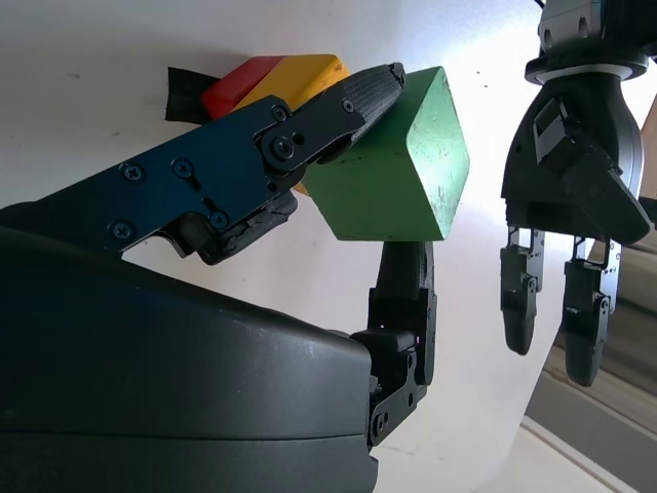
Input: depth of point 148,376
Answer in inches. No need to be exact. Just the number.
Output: 2
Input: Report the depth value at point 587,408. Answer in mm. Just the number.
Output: 1666
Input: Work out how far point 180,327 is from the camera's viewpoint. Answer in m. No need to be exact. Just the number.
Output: 0.06
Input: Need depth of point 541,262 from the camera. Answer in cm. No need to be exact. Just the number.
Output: 30
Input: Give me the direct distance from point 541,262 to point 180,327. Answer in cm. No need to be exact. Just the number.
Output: 30
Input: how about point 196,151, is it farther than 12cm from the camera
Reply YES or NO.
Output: NO.
